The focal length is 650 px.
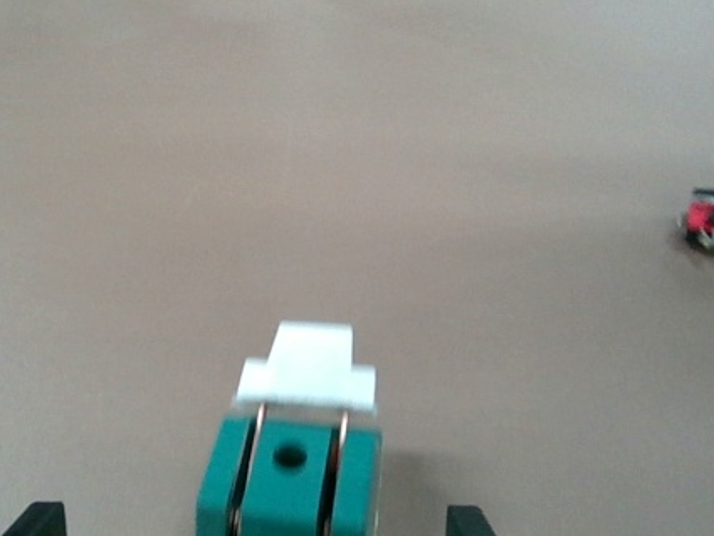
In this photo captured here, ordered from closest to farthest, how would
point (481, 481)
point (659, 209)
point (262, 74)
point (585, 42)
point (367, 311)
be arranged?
point (481, 481)
point (367, 311)
point (659, 209)
point (262, 74)
point (585, 42)

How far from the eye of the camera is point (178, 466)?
21.0cm

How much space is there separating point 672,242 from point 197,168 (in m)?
0.240

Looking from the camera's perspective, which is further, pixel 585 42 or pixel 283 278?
pixel 585 42

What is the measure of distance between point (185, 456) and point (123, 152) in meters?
0.217

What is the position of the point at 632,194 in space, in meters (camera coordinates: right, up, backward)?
(0.136, 0.037, -0.339)

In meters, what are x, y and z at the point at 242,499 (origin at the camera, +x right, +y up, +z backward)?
(-0.028, -0.057, -0.157)

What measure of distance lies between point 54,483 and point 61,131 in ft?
0.837

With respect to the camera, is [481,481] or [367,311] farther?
[367,311]

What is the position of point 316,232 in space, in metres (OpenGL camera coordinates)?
(-0.020, 0.017, -0.311)

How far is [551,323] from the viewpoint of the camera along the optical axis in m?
0.267

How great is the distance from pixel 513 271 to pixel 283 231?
0.107 meters

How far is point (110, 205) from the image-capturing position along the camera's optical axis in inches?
12.90

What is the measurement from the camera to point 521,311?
272mm

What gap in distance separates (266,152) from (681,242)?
0.214 m

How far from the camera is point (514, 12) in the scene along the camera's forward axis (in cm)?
54.1

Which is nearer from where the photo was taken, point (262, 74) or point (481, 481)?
point (481, 481)

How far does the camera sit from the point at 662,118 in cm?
40.1

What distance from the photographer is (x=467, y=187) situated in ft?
1.124

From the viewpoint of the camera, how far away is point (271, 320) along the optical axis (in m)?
0.265

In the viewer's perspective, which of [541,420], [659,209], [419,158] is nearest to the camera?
[541,420]

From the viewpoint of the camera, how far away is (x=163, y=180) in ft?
1.137

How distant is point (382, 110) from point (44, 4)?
36.7 cm
